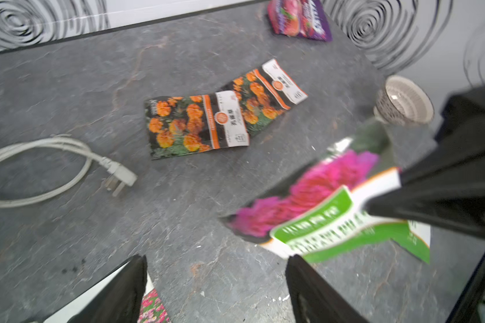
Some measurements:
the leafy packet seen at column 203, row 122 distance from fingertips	10.6 in
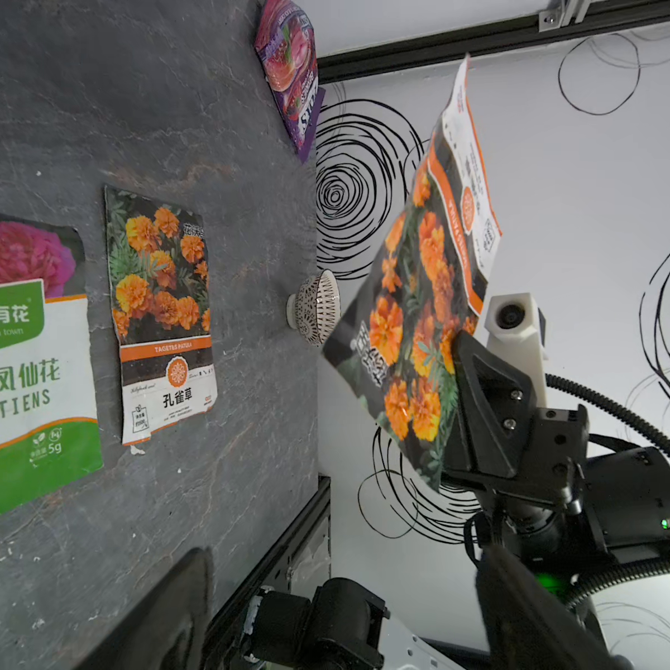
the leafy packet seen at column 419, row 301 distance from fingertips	4.1 in
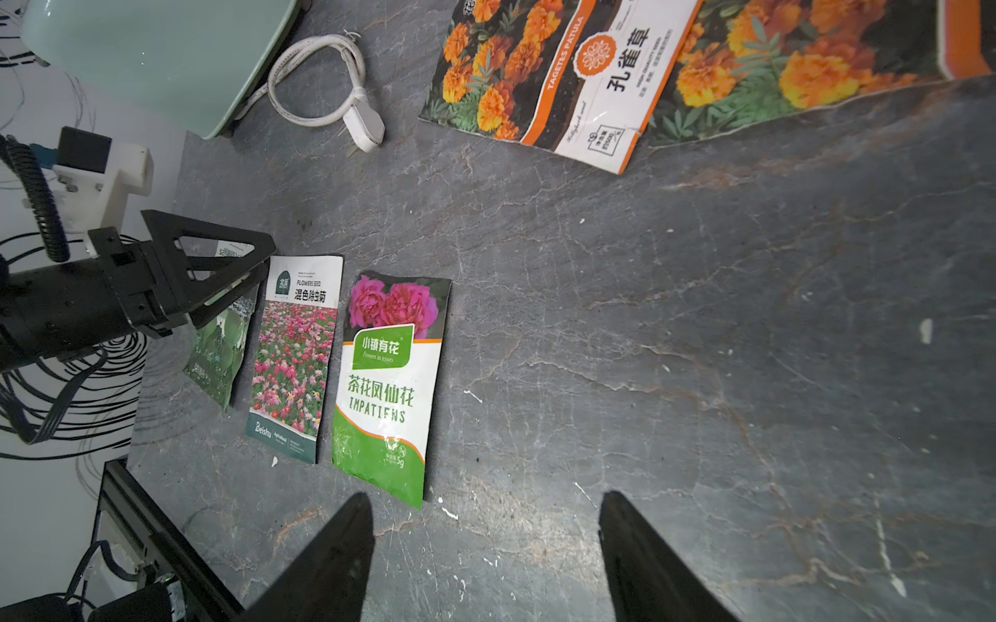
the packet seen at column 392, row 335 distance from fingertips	7.3 in
